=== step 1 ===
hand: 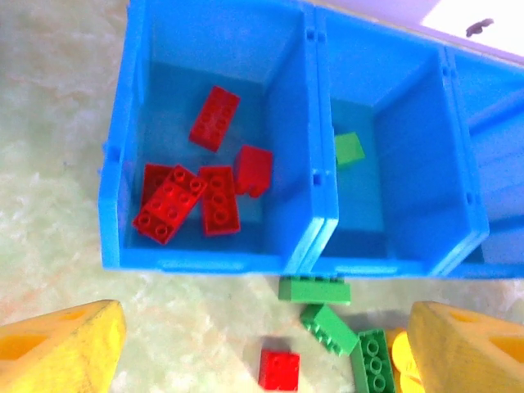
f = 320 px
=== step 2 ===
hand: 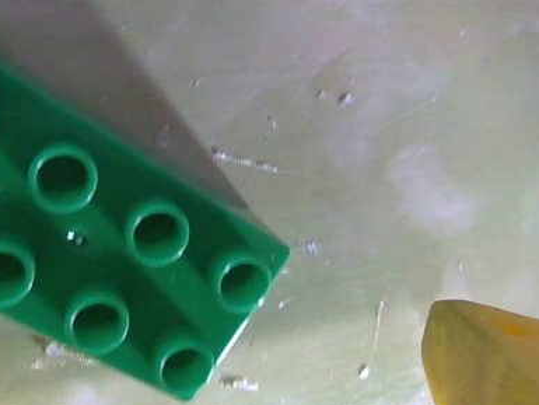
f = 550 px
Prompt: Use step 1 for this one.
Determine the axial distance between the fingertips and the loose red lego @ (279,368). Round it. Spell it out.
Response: ten centimetres

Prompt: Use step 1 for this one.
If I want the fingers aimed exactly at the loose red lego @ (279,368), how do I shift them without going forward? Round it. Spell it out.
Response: right by one centimetre; down by twenty centimetres

